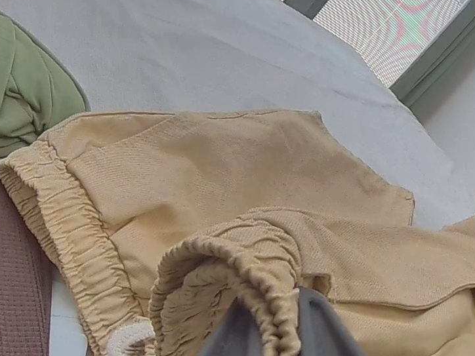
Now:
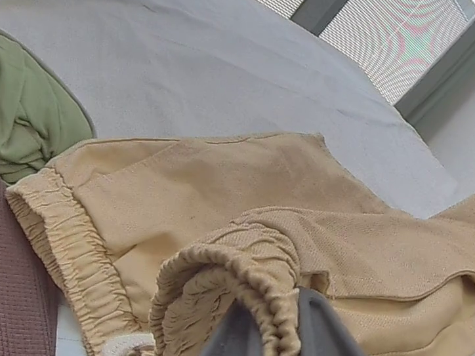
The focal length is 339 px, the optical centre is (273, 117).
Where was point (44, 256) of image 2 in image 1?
[37, 231]
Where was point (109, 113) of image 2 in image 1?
[102, 87]
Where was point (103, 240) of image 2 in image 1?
[99, 213]
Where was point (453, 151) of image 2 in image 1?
[448, 132]
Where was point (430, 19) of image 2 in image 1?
[423, 2]
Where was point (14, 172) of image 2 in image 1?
[5, 145]
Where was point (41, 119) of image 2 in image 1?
[33, 92]
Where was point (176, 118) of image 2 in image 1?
[171, 95]
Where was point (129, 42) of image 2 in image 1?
[122, 21]
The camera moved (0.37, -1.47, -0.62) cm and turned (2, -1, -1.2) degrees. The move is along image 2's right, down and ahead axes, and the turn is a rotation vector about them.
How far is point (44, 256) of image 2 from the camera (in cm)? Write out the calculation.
Same point in image 1: (37, 231)
Lens distortion: too large to triangulate
Depth ~ 15.8 cm
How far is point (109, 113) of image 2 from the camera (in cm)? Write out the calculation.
Same point in image 1: (102, 87)
Lens distortion: too large to triangulate
Depth ~ 29.3 cm
